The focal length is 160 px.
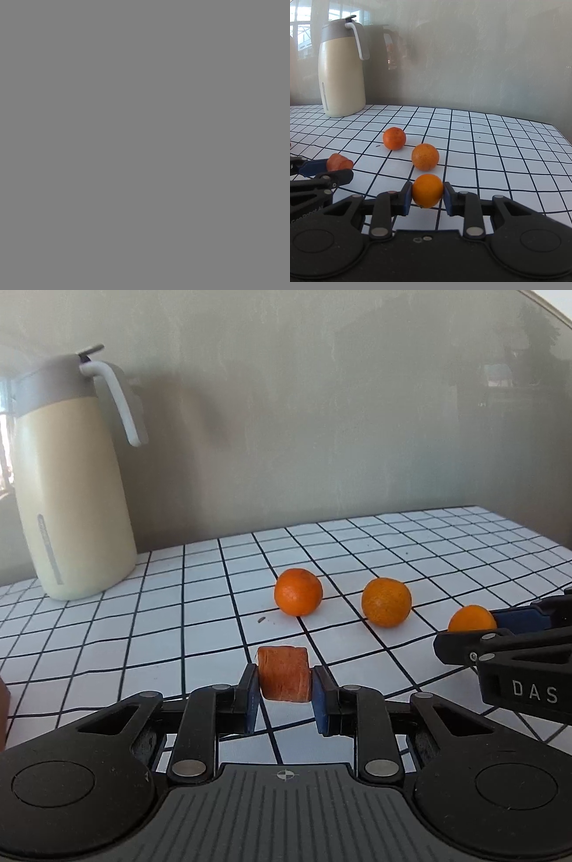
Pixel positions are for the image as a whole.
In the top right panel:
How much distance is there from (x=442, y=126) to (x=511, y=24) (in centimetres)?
36.2

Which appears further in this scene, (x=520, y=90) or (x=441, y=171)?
(x=520, y=90)

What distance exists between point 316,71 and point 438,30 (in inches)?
19.10

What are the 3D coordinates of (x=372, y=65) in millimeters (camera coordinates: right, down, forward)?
(-183, -239, 450)

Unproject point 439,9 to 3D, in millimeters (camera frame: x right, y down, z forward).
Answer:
(26, -367, 340)

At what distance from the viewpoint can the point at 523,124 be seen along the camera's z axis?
39.6cm

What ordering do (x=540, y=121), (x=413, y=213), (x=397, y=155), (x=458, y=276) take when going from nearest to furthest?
(x=458, y=276) → (x=413, y=213) → (x=397, y=155) → (x=540, y=121)

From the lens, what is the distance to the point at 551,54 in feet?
1.094

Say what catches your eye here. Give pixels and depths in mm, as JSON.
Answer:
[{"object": "jug", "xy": [341, 71], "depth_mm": 339}, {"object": "loose oranges", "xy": [394, 138], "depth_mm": 259}]

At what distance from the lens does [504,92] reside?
430mm

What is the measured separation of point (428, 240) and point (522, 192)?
0.655ft

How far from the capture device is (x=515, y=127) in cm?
37.5

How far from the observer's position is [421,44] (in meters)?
0.402

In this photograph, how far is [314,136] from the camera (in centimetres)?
30.8

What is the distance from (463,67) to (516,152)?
0.911 feet

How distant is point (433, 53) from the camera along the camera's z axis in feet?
1.346

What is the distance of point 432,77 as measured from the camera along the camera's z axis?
1.468ft

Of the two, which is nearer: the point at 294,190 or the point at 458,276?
the point at 458,276
